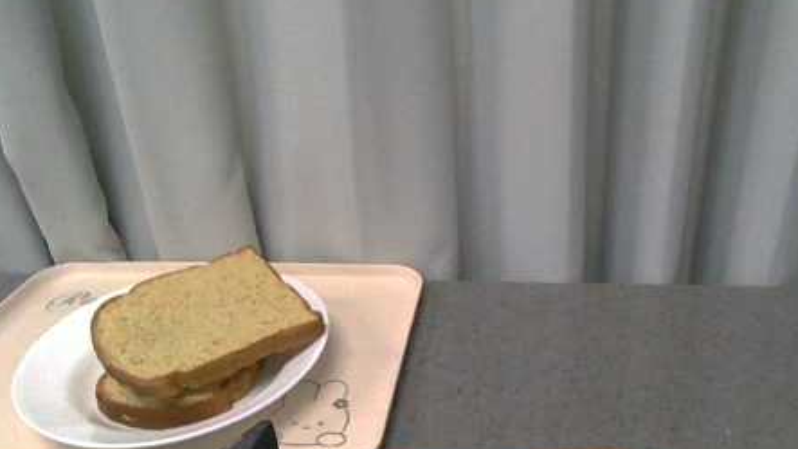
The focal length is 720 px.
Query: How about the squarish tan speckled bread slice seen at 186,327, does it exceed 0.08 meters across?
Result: Yes
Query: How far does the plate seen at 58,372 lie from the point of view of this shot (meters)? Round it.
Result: 0.55 meters
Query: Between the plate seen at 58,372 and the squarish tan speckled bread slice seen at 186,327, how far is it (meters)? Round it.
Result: 0.15 meters
